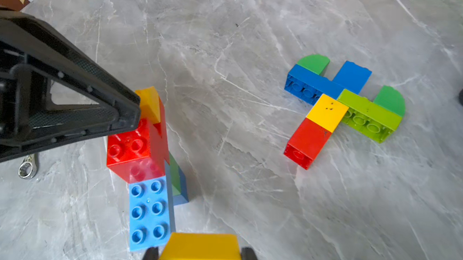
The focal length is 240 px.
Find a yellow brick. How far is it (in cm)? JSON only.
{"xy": [326, 113], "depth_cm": 26.8}
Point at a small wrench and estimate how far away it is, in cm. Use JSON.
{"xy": [29, 170], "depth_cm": 32.7}
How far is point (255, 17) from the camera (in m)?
0.400
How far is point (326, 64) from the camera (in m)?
0.298
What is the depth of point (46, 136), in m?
0.129
